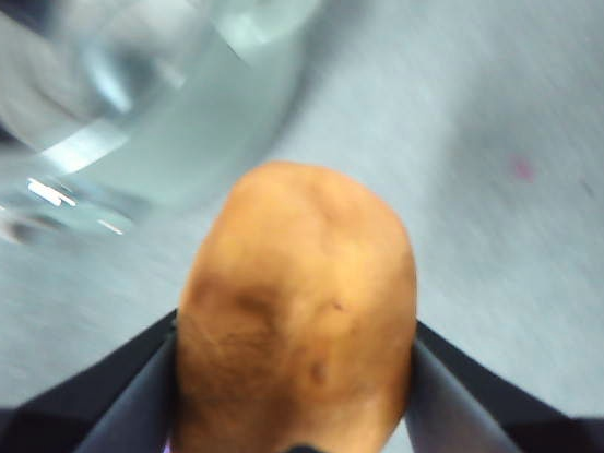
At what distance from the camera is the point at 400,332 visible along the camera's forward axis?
10.3cm

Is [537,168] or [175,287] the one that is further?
[175,287]

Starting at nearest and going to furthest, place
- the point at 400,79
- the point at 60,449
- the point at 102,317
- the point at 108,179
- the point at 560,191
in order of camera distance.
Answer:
1. the point at 60,449
2. the point at 108,179
3. the point at 560,191
4. the point at 400,79
5. the point at 102,317

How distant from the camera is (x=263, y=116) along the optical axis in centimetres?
29.0

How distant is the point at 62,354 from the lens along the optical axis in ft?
1.154

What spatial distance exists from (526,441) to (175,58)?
18.3 centimetres

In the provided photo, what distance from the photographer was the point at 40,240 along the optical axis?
360 mm

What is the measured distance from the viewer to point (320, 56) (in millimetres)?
330

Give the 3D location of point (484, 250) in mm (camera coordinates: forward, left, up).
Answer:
(303, -112, -15)

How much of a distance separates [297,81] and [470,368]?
10.51 inches

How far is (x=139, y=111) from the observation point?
0.660 ft

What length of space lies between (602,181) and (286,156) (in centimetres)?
19.2

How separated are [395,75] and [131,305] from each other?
23.8cm

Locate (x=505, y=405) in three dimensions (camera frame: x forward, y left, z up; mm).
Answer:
(86, -35, -31)

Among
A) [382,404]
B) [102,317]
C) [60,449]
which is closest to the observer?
[60,449]

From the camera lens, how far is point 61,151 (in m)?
0.204

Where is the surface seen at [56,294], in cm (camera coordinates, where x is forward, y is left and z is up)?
(35.6, 17.7, -4.9)

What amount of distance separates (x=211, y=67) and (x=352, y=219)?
0.139m

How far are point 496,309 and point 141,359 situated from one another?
0.252 m

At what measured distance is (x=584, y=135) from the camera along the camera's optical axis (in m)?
0.297

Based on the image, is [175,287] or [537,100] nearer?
[537,100]

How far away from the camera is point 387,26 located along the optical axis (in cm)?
32.4

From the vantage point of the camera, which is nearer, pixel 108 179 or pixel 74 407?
pixel 74 407
